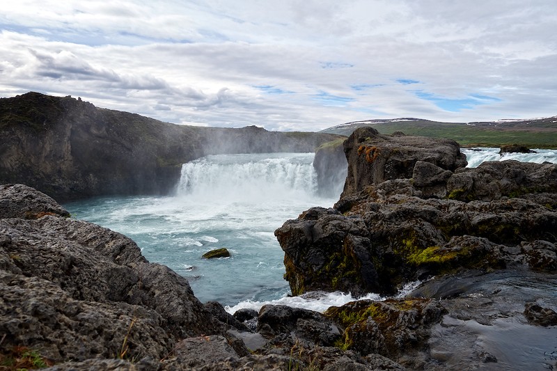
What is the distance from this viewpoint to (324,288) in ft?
56.8

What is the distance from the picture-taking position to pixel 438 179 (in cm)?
2512

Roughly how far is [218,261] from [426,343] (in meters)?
22.9

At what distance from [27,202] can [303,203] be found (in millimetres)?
48155

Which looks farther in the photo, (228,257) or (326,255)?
(228,257)

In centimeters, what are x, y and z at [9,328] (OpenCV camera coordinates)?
(-270, 143, 404)

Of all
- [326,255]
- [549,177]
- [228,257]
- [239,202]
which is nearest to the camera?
[326,255]

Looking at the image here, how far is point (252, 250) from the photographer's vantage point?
33594 mm

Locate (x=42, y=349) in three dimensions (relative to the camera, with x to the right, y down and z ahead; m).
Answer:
(-2.44, 1.69, 4.15)

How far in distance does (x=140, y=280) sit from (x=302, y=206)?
4832 cm

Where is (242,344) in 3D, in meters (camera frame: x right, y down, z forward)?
(-0.68, 3.00, 7.60)

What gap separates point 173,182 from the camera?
73.6m

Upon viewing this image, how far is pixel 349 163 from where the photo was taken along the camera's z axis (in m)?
39.4

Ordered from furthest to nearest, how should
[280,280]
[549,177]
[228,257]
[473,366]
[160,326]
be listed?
[228,257]
[280,280]
[549,177]
[473,366]
[160,326]

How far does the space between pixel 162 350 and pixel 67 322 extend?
1.24 m

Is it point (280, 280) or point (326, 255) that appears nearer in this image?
point (326, 255)

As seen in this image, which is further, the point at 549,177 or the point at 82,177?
the point at 82,177

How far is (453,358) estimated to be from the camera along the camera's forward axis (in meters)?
8.77

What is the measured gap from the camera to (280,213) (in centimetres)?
5056

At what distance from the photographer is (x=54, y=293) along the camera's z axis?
4.93m

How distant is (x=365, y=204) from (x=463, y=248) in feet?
27.2

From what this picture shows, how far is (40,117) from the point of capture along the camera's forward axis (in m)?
59.6

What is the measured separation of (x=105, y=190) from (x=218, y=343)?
70.4 metres
